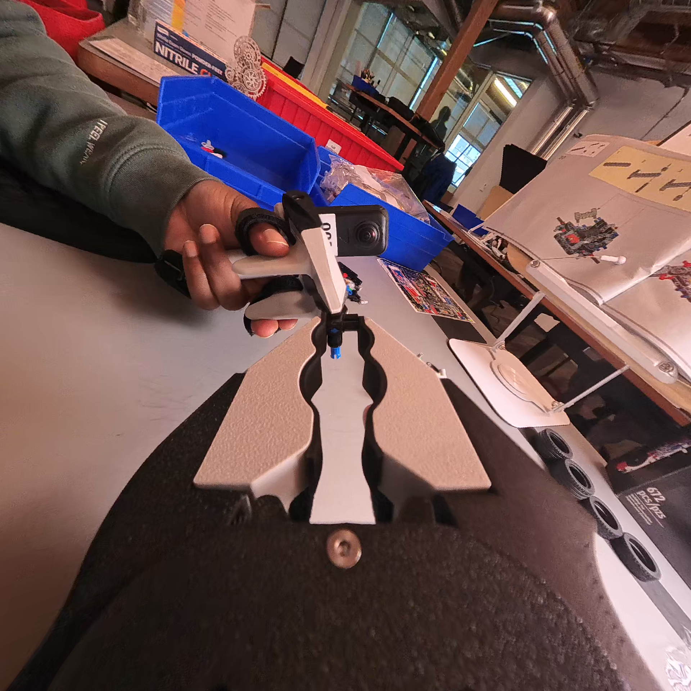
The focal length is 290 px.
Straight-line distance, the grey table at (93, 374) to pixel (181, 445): 158 mm.
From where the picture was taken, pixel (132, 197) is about 233 mm away.
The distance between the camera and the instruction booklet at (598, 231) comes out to 397 mm.
